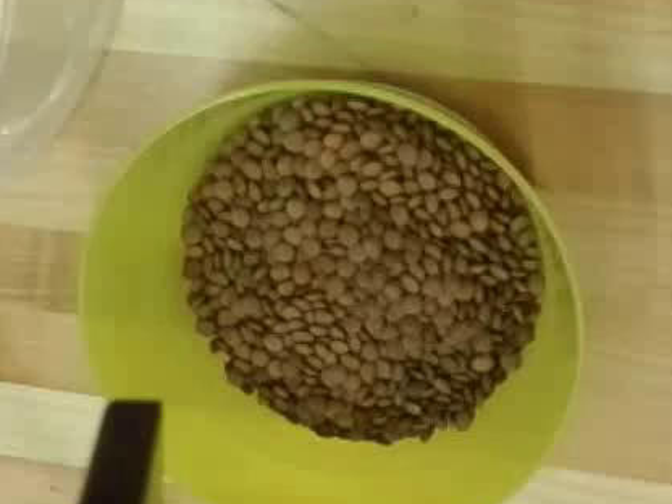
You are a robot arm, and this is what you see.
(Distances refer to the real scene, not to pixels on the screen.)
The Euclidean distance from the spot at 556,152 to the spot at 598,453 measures 9cm.
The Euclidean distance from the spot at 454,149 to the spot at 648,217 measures 5cm.
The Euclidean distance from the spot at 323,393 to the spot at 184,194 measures 6cm.
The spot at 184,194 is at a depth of 31cm.
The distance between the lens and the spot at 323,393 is 32cm.
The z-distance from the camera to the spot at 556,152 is 29cm.
